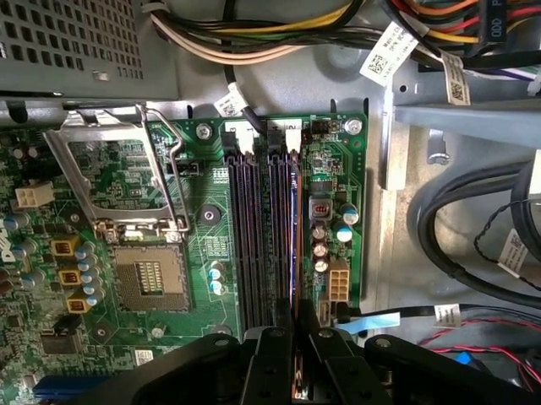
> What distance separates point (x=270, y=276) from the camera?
Approx. 18 centimeters
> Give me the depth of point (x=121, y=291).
Approx. 19 centimeters
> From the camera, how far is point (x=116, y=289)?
Approx. 19 centimeters
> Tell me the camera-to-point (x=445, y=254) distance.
Approx. 19 centimeters
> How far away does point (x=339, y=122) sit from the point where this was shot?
Approx. 16 centimeters
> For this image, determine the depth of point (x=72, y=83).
Approx. 9 centimeters
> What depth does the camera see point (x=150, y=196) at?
Approx. 18 centimeters
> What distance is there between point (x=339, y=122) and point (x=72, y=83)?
Approx. 11 centimeters
